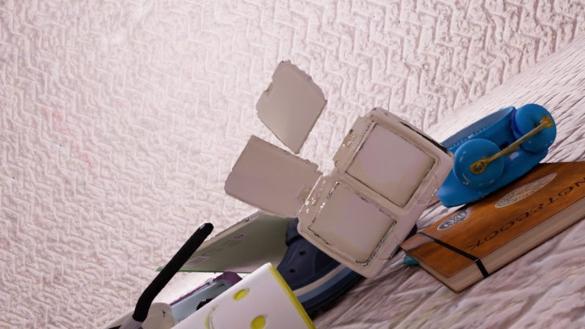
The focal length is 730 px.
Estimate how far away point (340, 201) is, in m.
0.637
